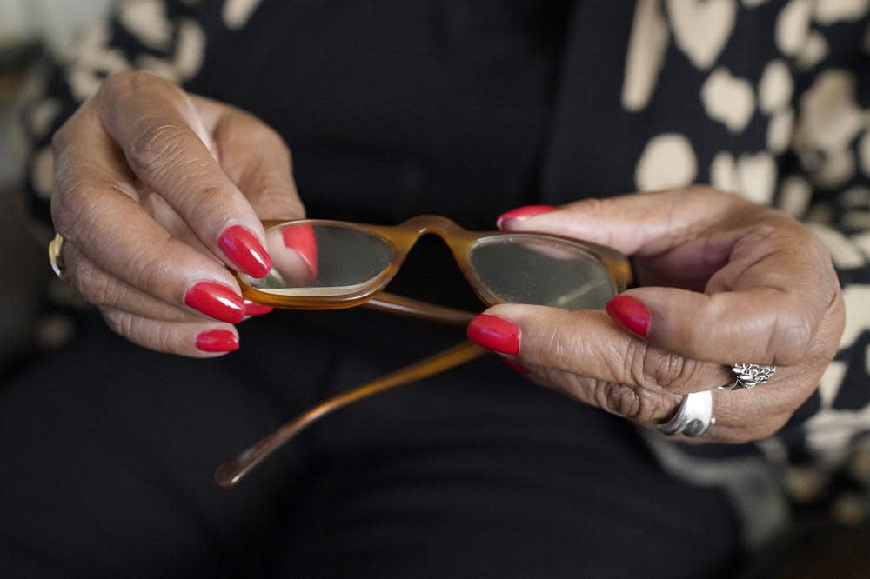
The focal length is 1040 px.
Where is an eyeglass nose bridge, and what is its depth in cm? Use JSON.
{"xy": [434, 226], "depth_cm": 37.2}
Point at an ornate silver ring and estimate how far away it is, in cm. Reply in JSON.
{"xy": [749, 376], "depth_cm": 32.3}
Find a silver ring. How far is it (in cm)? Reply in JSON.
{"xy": [691, 415], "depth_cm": 34.6}
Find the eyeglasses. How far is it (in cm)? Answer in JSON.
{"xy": [382, 254], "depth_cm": 36.0}
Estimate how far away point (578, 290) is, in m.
0.365
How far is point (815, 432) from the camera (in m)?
0.400
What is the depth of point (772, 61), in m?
0.430
